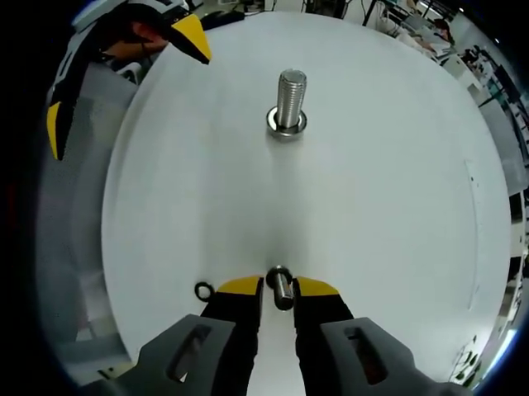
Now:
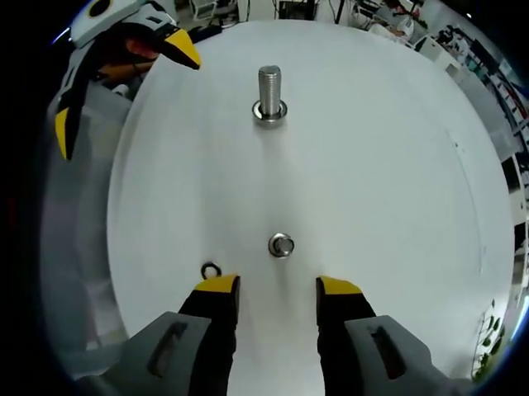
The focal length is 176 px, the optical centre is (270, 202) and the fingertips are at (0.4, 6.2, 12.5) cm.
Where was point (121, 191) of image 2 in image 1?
[119, 183]
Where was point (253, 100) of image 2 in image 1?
[269, 105]
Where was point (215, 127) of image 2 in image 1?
[222, 131]
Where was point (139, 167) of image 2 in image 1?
[137, 165]
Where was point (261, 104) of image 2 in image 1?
[277, 113]
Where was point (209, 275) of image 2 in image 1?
[202, 293]
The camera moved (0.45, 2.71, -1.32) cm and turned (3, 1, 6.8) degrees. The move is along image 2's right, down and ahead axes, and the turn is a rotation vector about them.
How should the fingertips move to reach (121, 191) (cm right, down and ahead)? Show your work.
Match in image 1: (119, 183)
Lens distortion: too large to triangulate
Estimated depth ≈ 16.0 cm
Right of the camera ≈ -18.8 cm
Down from the camera ≈ -1.3 cm
From the fingertips = (right, down, depth) - fingertips = (-18.8, -1.3, 16.0) - (0.4, 6.2, 12.5) = (-19.2, -7.5, 3.5) cm
Between the fingers? no
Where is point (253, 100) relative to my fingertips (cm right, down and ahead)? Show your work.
Match in image 1: (269, 105)
Lens distortion: too large to triangulate
Estimated depth ≈ 18.5 cm
Right of the camera ≈ -2.1 cm
Down from the camera ≈ -12.3 cm
From the fingertips = (right, down, depth) - fingertips = (-2.1, -12.3, 18.5) - (0.4, 6.2, 12.5) = (-2.5, -18.5, 6.0) cm
Between the fingers? no
